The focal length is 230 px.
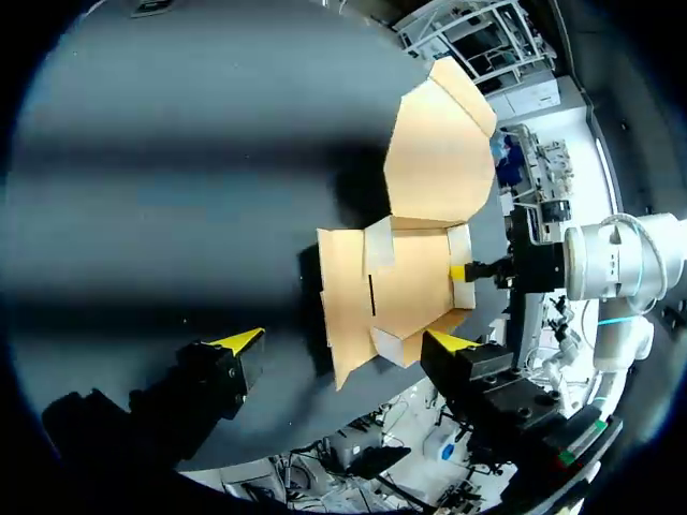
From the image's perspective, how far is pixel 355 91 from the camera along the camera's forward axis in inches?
9.97

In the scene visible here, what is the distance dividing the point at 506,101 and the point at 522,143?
0.948 meters

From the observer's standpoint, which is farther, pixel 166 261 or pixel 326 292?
pixel 326 292

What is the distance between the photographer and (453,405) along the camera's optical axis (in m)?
0.066

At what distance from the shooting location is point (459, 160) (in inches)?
8.65

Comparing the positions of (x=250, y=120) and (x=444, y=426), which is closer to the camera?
(x=250, y=120)

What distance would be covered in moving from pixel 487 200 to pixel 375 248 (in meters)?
0.499

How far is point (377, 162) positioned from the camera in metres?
0.260

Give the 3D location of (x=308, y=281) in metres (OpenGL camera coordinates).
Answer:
(-0.032, -0.026, -0.194)

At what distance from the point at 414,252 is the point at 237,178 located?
0.224 meters

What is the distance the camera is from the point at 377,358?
0.237 meters

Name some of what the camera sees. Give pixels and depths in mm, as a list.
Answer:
- box (414, 279): 281 mm

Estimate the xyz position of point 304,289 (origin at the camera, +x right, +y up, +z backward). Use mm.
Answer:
(-35, -32, -191)

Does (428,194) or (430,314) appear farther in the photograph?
(430,314)

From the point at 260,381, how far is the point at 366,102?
34.6 centimetres

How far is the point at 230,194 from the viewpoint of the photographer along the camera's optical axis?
0.516 feet

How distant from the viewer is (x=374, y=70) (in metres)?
0.287

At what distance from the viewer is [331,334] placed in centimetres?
18.8
